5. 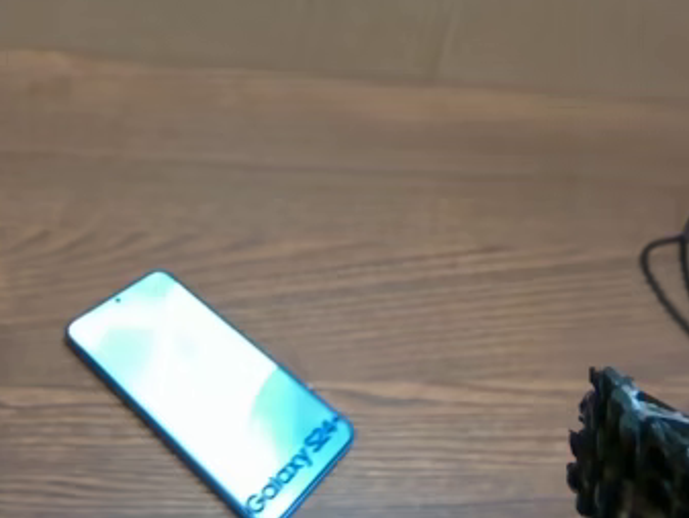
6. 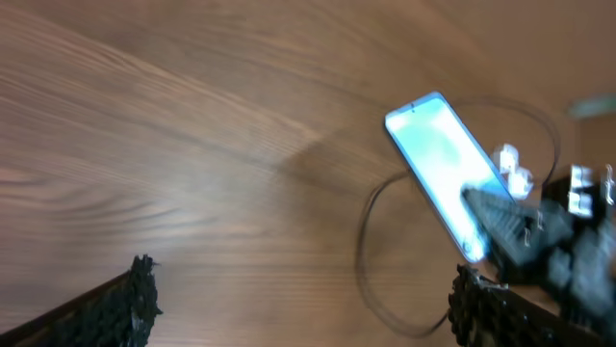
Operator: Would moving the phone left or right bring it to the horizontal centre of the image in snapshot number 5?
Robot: right
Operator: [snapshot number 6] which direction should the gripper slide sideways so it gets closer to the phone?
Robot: right
